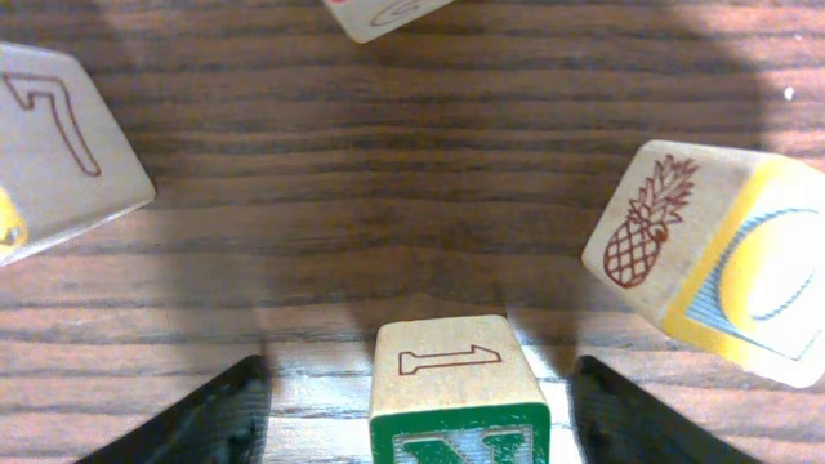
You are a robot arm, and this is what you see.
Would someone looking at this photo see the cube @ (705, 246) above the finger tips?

Yes.

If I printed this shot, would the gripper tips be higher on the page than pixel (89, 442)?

Yes.

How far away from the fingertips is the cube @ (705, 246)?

Approximately 6.4 cm.

